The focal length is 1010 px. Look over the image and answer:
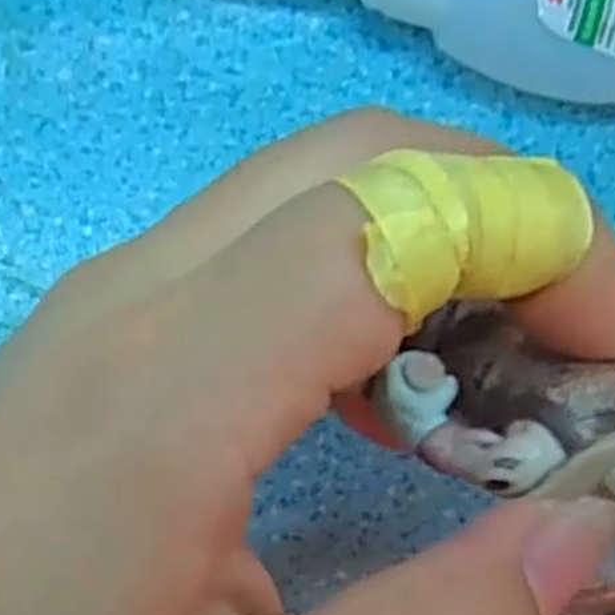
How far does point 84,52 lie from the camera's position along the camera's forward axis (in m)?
0.212

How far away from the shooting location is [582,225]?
122mm

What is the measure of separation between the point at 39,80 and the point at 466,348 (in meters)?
0.112

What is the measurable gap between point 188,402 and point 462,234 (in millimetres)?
35

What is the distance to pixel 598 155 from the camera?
0.793 ft

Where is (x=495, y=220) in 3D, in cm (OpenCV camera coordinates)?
(2.0, -0.9, 11.7)

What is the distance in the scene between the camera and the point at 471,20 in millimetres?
220

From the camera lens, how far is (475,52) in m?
0.225

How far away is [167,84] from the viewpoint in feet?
0.711

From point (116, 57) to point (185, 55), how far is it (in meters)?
0.015

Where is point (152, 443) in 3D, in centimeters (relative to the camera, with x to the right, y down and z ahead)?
(-1.7, 1.5, 10.6)

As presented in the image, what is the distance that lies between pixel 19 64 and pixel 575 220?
13.0 centimetres

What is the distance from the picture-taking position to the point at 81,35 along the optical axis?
0.697ft

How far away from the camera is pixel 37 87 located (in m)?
0.209

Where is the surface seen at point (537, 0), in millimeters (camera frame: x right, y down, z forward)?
(45, -60, 219)

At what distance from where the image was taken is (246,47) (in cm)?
22.3
